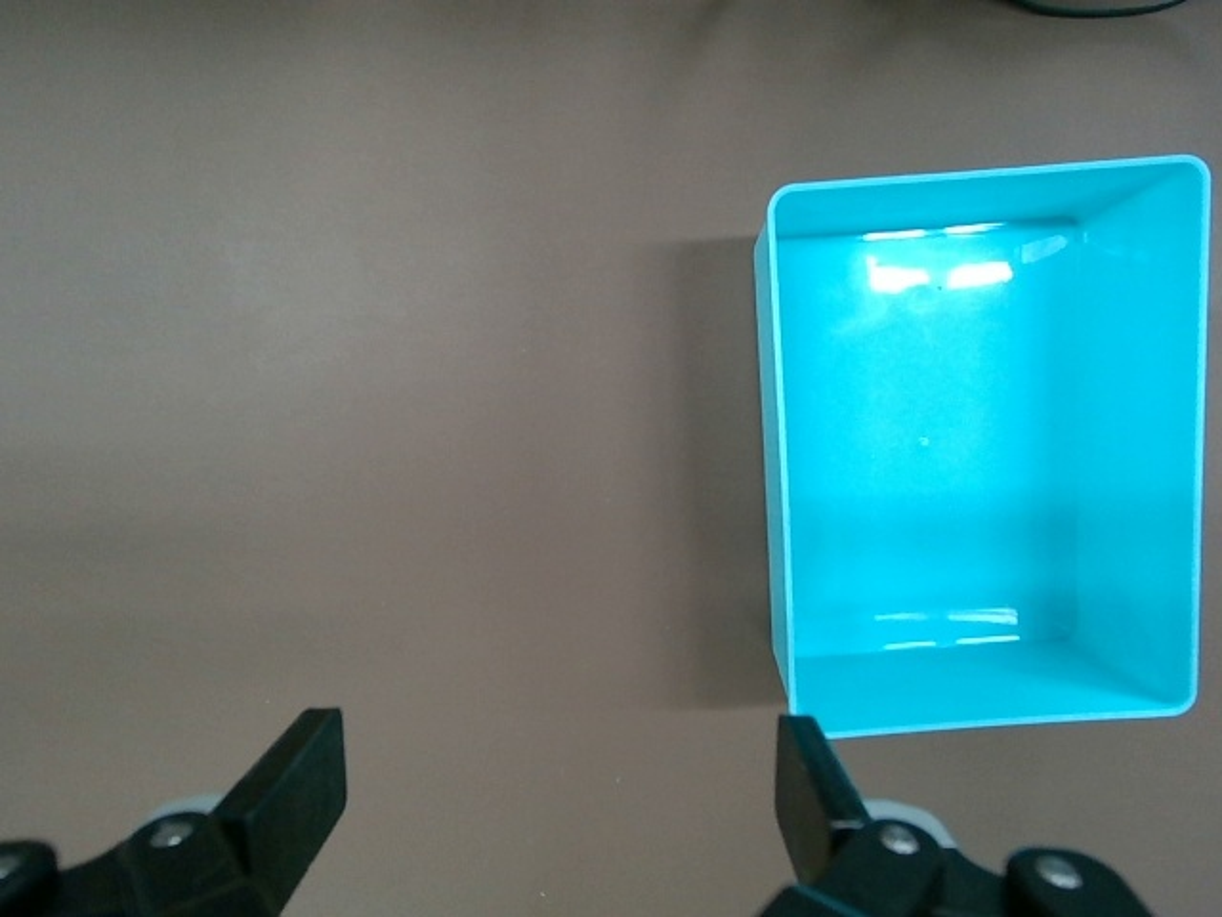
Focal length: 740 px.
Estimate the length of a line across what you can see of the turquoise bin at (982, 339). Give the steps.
Real size ≈ 31.6 cm
Opposite edges: (979, 173), (1005, 723)
Apparent size = sqrt((1005 - 979)^2 + (723 - 173)^2) = 551 px
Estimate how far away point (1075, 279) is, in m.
0.50
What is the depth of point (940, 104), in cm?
48.8
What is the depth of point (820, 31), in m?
0.48
